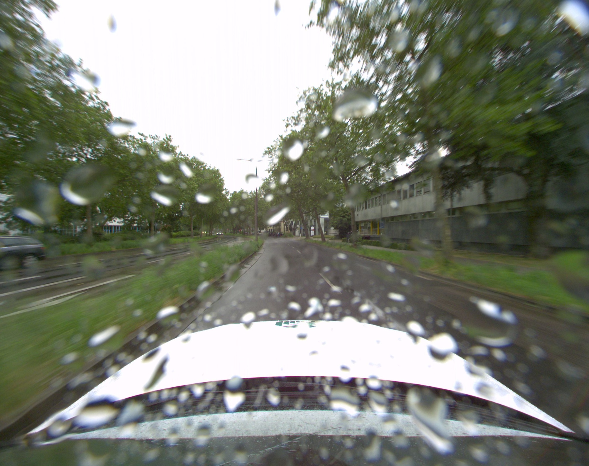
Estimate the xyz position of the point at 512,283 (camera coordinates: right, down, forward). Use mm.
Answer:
(5425, 1226, 6115)

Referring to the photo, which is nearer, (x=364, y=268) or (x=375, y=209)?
(x=364, y=268)

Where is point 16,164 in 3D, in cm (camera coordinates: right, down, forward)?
(-1627, -396, 1394)

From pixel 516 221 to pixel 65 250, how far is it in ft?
101

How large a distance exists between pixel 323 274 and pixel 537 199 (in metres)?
12.7

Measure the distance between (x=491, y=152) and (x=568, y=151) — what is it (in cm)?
493

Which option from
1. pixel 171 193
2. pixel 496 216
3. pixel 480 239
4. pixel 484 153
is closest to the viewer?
pixel 484 153

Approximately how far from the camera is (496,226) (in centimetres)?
1845

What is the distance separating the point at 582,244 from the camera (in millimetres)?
13324

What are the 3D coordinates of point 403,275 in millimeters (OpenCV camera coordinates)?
(3961, 1521, 8882)

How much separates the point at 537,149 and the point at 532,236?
5703 millimetres

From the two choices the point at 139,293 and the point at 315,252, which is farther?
the point at 315,252

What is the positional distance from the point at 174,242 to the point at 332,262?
2885 cm

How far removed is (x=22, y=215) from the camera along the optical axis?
25.7 m

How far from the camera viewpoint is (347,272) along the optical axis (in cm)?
944

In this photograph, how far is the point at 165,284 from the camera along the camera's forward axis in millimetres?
5369

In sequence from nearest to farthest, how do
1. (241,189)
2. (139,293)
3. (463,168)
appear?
(139,293) < (463,168) < (241,189)

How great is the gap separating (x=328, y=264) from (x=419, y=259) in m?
4.15

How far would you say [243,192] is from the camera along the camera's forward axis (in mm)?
73109

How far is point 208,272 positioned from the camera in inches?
285

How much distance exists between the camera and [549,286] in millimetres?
5624

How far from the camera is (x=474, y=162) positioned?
41.0 feet
